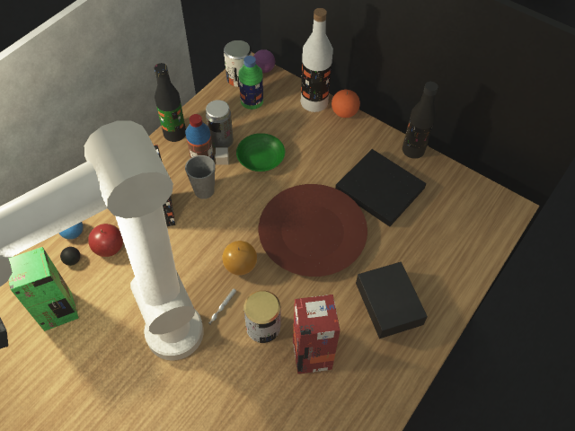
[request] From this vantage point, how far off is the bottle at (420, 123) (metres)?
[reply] 1.49 m
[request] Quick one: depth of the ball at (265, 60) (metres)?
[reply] 1.71 m
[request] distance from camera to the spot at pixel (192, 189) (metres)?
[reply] 1.54 m
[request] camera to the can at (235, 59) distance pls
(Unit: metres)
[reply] 1.64 m
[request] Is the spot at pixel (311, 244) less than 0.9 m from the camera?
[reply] no
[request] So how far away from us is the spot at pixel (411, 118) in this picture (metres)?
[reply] 1.50 m
